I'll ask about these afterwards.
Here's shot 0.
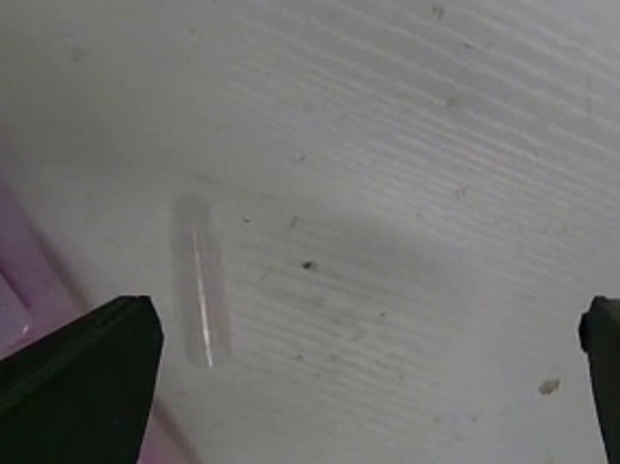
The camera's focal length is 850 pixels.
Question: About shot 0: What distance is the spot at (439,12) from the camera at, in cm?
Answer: 17.4 centimetres

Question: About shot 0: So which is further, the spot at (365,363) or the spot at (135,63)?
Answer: the spot at (365,363)

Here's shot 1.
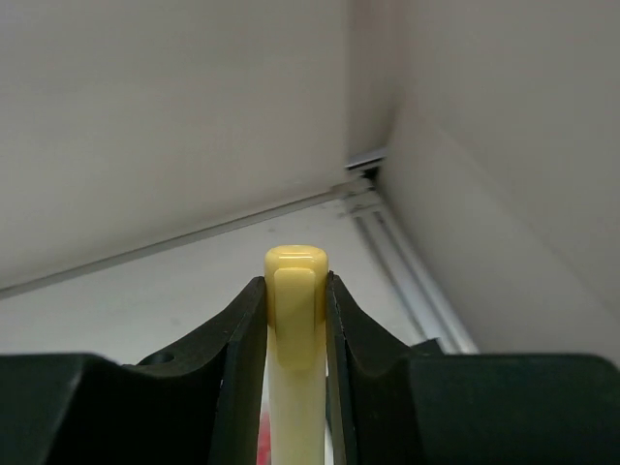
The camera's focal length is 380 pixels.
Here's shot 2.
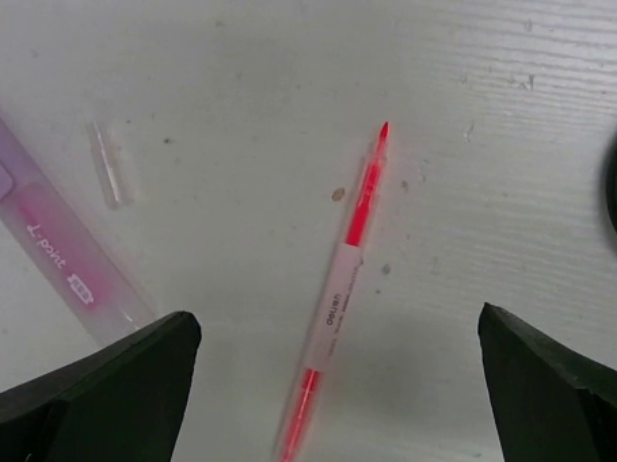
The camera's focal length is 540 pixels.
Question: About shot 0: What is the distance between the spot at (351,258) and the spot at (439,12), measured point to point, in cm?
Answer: 5.8 centimetres

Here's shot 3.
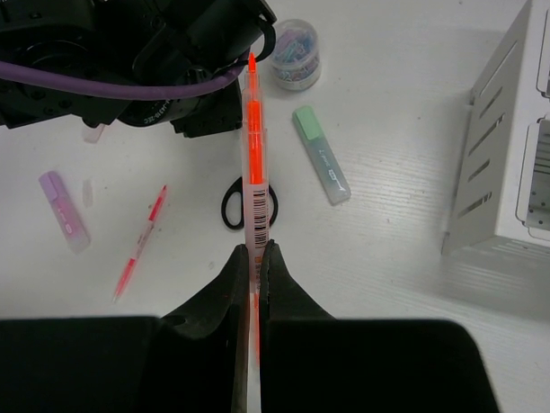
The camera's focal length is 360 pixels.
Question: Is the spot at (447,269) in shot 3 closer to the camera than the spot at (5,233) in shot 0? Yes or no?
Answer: no

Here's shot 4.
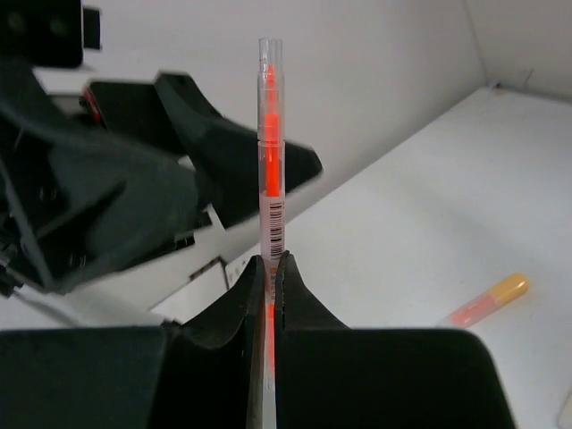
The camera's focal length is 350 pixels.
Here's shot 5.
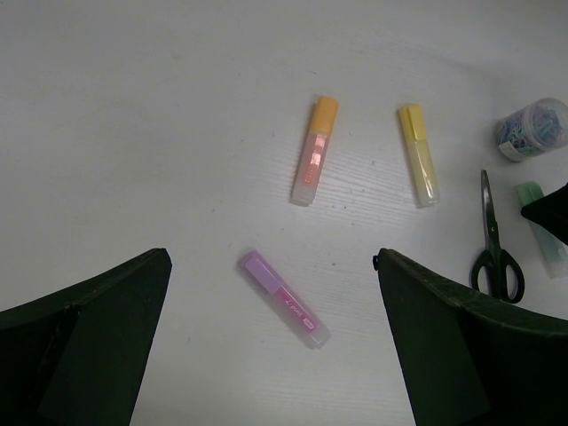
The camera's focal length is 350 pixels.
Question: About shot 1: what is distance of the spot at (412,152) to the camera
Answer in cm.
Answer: 52.3 centimetres

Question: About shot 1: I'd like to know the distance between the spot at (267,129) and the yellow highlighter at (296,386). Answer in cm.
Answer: 37.9 centimetres

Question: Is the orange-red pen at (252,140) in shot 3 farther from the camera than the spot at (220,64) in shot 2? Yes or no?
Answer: no

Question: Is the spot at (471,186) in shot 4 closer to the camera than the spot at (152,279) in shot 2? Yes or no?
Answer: no

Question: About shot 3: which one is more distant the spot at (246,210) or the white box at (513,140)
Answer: the white box at (513,140)

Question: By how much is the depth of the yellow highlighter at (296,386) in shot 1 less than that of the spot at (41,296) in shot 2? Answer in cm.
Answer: 8.9 centimetres

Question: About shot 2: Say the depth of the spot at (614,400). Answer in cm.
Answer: 7.7 centimetres

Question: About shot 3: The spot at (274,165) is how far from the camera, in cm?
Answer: 40.7 centimetres

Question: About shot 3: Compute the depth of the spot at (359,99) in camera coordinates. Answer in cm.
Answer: 40.6 centimetres

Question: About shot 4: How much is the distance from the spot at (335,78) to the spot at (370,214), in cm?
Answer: 28.7 centimetres

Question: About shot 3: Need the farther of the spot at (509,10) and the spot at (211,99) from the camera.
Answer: the spot at (509,10)

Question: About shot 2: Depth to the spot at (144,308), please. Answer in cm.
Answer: 21.6 centimetres

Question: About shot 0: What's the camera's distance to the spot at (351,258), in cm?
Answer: 19.2 centimetres

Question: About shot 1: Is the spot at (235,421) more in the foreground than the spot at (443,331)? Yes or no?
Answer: yes

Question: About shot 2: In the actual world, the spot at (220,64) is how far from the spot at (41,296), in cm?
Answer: 11.9 centimetres

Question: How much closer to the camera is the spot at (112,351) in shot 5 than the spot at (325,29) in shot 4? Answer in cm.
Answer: 56.8 centimetres

